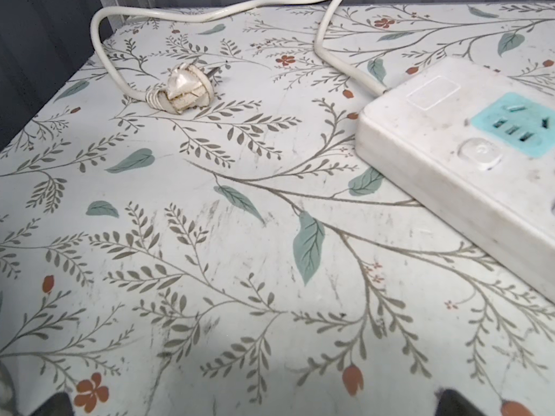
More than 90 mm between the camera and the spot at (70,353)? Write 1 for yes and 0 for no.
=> 1
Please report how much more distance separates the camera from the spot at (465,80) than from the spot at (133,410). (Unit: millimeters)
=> 66 mm
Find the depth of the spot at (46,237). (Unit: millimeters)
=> 201 mm
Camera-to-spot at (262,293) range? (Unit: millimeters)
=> 171 mm
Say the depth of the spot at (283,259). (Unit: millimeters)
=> 182 mm
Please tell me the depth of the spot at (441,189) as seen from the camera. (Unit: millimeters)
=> 179 mm
